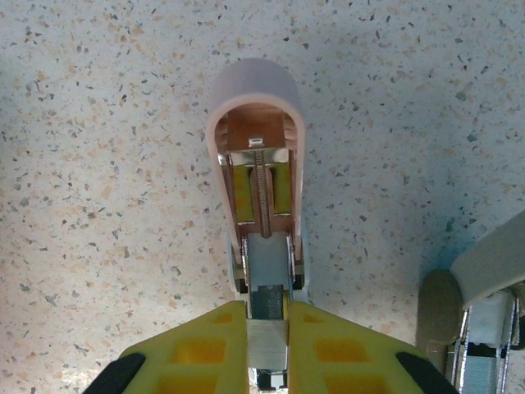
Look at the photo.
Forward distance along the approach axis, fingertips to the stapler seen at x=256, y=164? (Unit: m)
Roughly 0.009 m.
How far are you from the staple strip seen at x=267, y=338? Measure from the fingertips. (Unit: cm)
Roughly 0.7 cm.
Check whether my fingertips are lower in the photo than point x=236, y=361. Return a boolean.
False.
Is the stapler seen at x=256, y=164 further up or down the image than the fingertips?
Up.
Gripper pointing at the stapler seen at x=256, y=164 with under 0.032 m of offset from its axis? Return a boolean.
False
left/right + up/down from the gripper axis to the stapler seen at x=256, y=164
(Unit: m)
Left by 0.003 m, up by 0.044 m.
